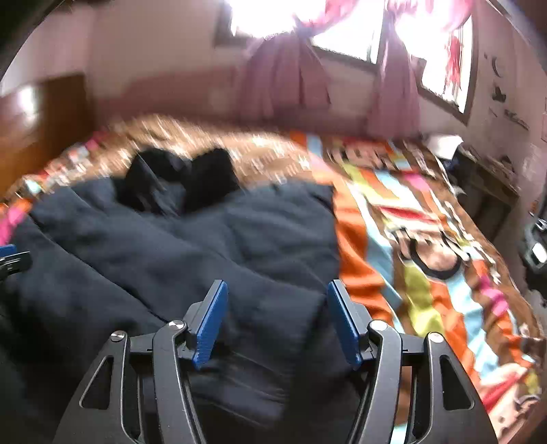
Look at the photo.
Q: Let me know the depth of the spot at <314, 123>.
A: around 38.6 in
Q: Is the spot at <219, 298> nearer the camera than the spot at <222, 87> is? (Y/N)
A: Y
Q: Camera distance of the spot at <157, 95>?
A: around 33.0 in
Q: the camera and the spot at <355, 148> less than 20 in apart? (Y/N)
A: N
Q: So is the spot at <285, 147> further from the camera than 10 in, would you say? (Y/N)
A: Y
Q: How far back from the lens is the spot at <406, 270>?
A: around 13.1 in
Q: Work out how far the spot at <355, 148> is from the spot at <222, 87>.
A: around 29.1 in
